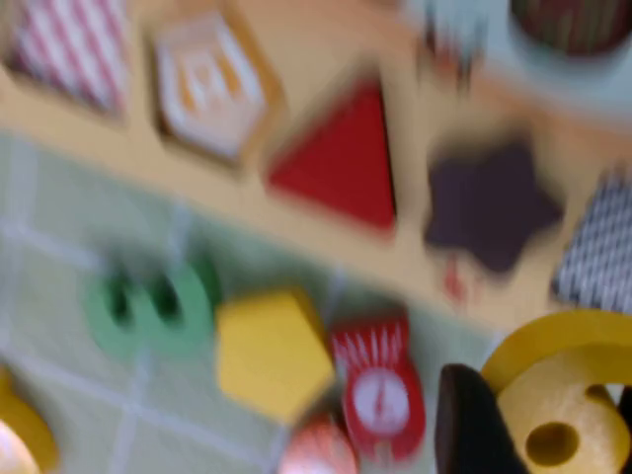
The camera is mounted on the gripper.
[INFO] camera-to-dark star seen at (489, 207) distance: 16.0cm
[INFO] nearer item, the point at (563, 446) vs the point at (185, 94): The point at (563, 446)
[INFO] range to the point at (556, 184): 16.3cm
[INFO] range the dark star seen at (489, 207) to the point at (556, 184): 2.0cm
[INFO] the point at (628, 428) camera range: 11.4cm
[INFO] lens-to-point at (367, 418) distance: 18.0cm
